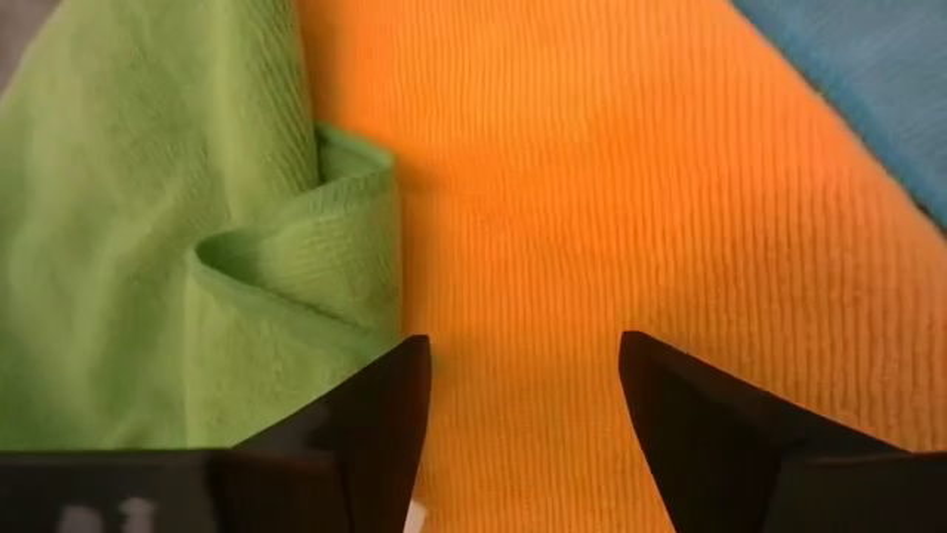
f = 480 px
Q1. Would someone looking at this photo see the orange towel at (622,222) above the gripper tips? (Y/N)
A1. Y.

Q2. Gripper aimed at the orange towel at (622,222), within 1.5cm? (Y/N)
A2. N

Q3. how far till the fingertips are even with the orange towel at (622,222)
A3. Roughly 1.2cm.

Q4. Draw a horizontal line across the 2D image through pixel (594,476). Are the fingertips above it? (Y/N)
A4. Y.

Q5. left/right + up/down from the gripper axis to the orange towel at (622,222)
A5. Right: 2.4cm and up: 2.8cm.

